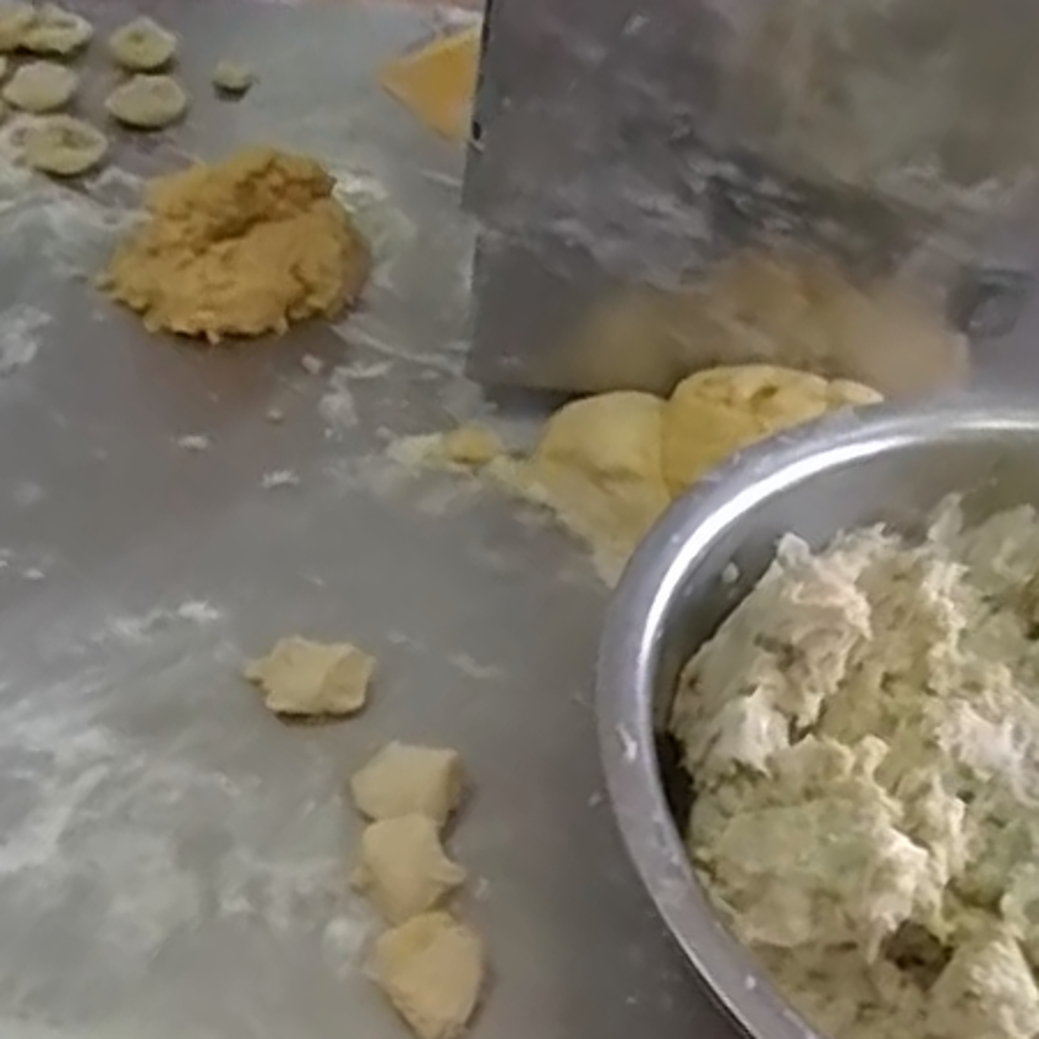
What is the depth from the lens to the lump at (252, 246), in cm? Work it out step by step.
Opposite edges: (108, 264), (369, 264)
Real span across the line of sight ≈ 16.3 cm
Apparent span = 369 − 108 = 261 px
Focal length ≈ 1350 px
Distance from the camera = focal length × real span / apparent span = 1350 × 16.3 / 261 = 84.3 cm
